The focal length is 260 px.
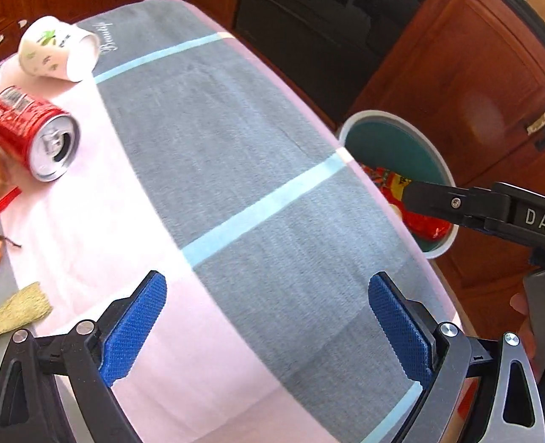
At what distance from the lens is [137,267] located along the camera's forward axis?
0.157 meters

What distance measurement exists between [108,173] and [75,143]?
1.65 inches

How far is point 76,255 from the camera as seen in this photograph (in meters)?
0.146

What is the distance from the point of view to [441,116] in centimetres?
48.4

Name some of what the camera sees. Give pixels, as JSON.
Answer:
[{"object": "can", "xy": [34, 134]}]

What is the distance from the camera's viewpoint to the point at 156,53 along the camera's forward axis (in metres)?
0.223

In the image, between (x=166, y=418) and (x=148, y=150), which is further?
(x=148, y=150)

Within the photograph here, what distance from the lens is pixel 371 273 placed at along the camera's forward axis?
0.197 meters

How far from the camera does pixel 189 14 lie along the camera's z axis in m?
0.259

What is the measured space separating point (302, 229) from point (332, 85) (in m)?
0.663

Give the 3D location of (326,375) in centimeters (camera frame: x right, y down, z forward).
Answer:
(3.9, 11.2, 16.3)

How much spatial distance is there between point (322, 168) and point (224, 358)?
0.169 meters

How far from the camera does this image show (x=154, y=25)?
240 mm

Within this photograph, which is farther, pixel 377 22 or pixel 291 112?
pixel 377 22

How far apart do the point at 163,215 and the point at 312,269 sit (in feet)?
0.374

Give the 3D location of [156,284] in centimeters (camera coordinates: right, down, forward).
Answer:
(-4.8, 2.7, 9.9)

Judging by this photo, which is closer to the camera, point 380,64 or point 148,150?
point 148,150

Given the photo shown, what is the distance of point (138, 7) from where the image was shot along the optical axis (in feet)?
0.801
